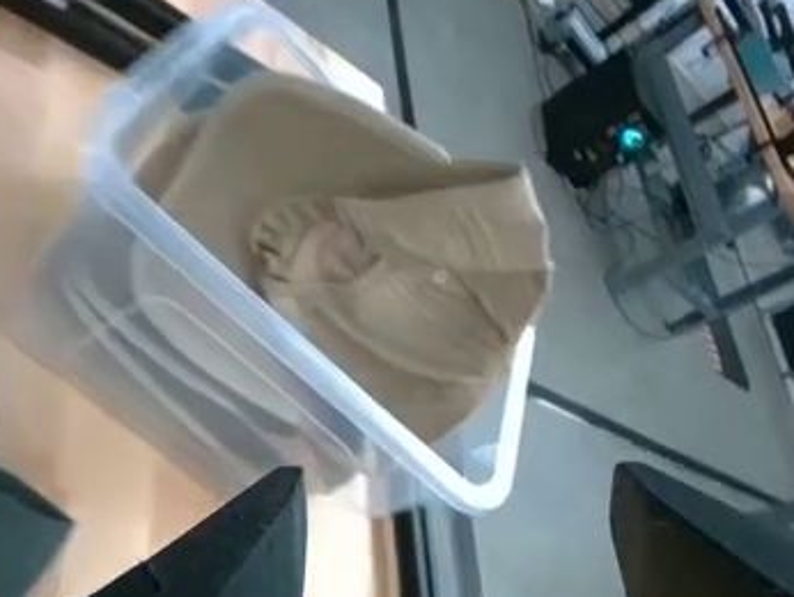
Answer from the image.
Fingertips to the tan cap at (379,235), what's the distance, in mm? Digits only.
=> 297
